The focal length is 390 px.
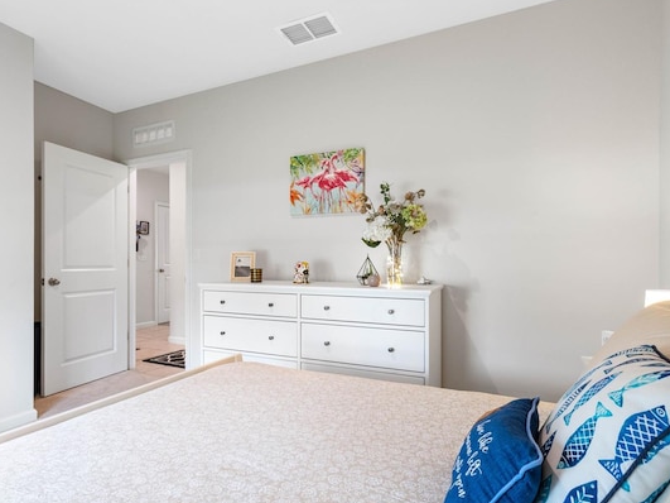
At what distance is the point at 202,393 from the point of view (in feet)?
4.86

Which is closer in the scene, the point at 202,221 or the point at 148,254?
the point at 202,221

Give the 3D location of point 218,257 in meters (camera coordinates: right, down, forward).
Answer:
(-1.06, 0.05, 3.50)

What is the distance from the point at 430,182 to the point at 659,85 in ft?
4.33

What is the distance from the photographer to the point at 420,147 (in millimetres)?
2744

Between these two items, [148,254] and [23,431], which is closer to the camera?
[23,431]

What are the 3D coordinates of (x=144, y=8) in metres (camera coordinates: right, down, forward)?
(-1.18, -1.51, 2.39)

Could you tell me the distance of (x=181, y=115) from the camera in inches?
145

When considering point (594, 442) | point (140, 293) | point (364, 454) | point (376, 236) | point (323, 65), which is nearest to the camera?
point (594, 442)

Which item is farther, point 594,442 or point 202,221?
point 202,221

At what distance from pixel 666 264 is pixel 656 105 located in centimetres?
89

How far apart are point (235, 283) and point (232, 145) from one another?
1.30 meters

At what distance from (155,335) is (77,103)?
10.3 feet

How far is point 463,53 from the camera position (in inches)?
103

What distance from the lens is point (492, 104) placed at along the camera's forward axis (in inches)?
100

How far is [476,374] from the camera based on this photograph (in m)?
2.57

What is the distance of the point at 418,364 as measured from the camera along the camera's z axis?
7.49ft

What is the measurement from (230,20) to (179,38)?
0.45 meters

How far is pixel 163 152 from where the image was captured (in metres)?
3.77

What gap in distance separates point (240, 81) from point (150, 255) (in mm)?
3933

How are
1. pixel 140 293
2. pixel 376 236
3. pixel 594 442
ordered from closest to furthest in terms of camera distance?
pixel 594 442, pixel 376 236, pixel 140 293

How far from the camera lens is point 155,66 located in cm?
310

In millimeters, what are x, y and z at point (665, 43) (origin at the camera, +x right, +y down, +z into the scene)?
(1742, -1093, 2069)
